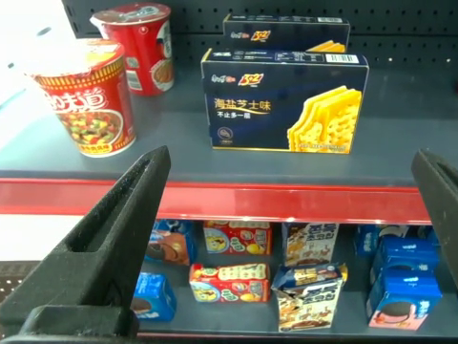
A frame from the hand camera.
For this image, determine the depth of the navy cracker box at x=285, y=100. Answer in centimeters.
30.4 cm.

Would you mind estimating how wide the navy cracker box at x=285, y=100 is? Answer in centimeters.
10.1 cm.

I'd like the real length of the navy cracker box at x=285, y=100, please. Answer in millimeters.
152 mm.

